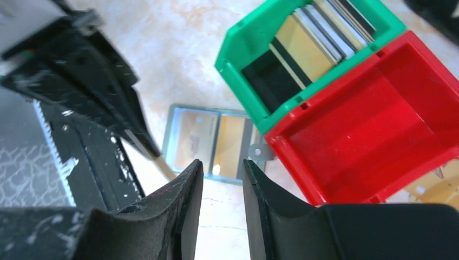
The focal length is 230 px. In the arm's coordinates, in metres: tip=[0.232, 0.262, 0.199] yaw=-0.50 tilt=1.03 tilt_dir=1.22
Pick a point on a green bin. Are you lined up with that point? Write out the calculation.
Green bin: at (249, 37)
Spot straight below the gripper: (256, 164)
Error right in the picture ≈ 0.000 m
Error up in the picture ≈ 0.158 m
Picture right, in the arm's axes = (cos(yaw), sin(yaw)) = (cos(-0.50), sin(-0.50)) = (0.878, -0.479)
Picture up, in the arm's axes = (-sin(yaw), cos(yaw)) = (0.479, 0.878)
Move = error right × picture right + error up × picture up = 0.000 × (0.878, -0.479) + 0.158 × (0.479, 0.878) = (0.076, 0.139) m
Target = tip + move = (0.232, 0.262) + (0.076, 0.139) = (0.308, 0.401) m
Length of the move = √(0.076² + 0.139²) = 0.158 m
Lined up (within 0.02 m)? 0.158 ≥ 0.02, so no
